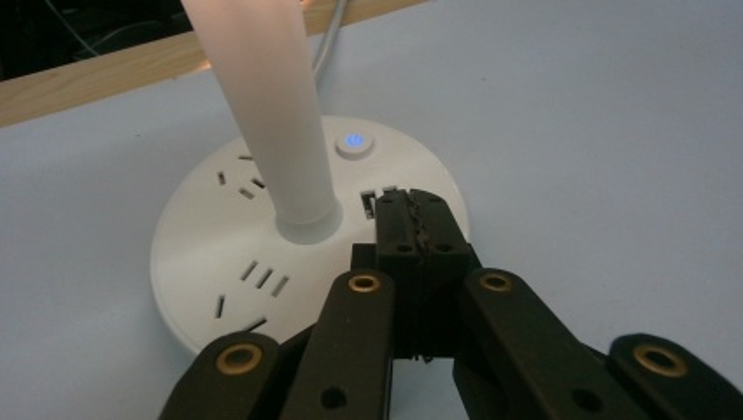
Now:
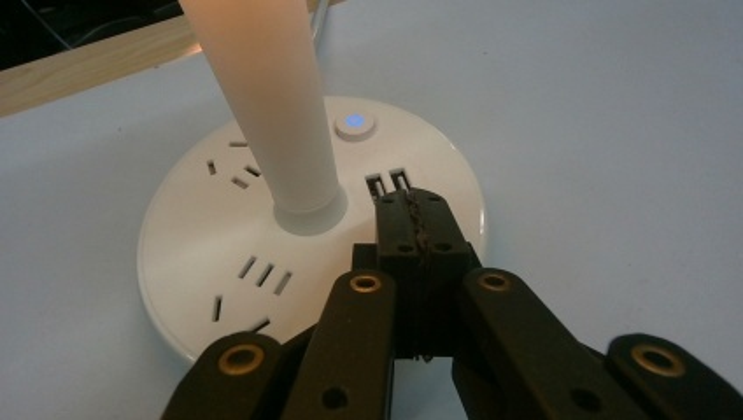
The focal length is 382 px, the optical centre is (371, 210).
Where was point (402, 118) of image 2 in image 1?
[398, 139]
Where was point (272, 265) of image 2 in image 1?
[271, 269]
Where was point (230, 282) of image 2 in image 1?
[232, 284]
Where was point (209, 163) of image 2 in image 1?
[219, 174]
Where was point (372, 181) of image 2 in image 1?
[367, 196]
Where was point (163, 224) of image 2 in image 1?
[175, 228]
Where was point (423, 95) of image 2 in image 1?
[422, 115]
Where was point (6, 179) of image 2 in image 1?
[32, 178]
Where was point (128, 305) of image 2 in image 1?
[139, 300]
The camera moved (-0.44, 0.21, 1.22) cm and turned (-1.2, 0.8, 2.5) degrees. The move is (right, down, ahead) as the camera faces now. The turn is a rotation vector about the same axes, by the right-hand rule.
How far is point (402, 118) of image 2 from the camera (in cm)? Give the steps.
In image 1: (398, 139)
Lens distortion: small
With the camera's turn undone = (398, 139) rotated by (1.2, -0.8, -2.5) degrees = (389, 130)
Parallax in x = 389 - 402 = -13 px
Pixels from centre = 389 - 371 = 18 px
Depth = (focal length · move right - pixels from centre · move ahead) / parallax = (382 · (-0.44) - 18 · 1.22) / (-13) = (-168.08 - 21.96) / (-13) = -190.04 / (-13) = 14.6 cm
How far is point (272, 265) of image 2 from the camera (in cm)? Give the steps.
In image 1: (271, 269)
Lens distortion: small
With the camera's turn undone = (271, 269) rotated by (1.2, -0.8, -2.5) degrees = (268, 265)
Parallax in x = 268 - 272 = -4 px, too small to triangulate
Estimated depth ≈ 11.5 cm
